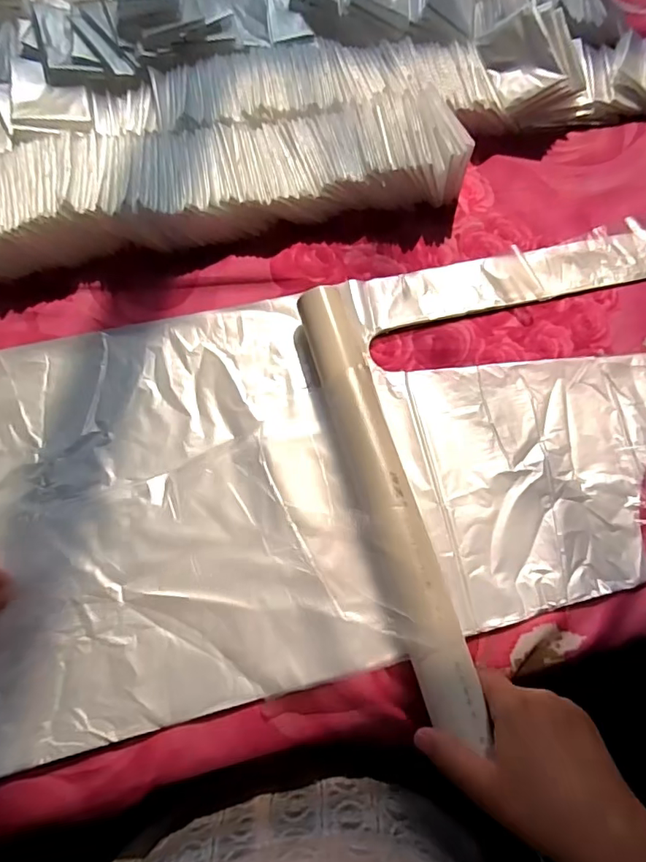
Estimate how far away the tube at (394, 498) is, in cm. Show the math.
Edge pixels: (318, 288), (471, 749)
Real size ≈ 36.5 cm
Apparent size = √((471 - 318)² + (749 - 288)²) = 486 px
Focal length ≈ 500 px
Distance from the camera = focal length · real size / apparent size = 500 · 36.5 / 486 = 37.6 cm
